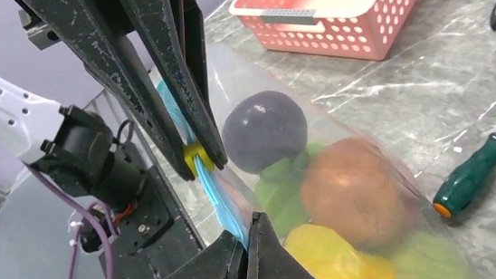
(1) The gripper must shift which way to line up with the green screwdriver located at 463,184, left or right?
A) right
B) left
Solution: A
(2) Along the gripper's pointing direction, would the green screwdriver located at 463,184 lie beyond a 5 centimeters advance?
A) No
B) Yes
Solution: B
